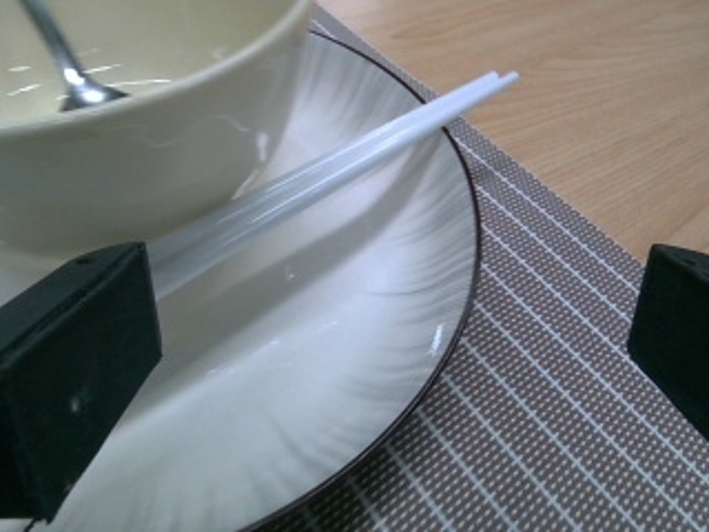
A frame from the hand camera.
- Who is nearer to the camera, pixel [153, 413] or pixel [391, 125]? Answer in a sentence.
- The nearer one is pixel [153, 413].
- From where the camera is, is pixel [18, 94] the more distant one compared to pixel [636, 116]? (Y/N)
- N
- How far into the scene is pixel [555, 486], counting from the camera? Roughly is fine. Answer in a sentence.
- I'd say 12 centimetres.
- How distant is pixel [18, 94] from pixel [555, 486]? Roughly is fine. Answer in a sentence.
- It comes to 20 centimetres.
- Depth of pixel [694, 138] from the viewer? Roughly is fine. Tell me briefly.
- Close to 22 centimetres.
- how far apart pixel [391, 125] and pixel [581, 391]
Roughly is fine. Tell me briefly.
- Roughly 10 centimetres.
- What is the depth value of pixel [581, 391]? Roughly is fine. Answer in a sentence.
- It's roughly 14 centimetres from the lens.
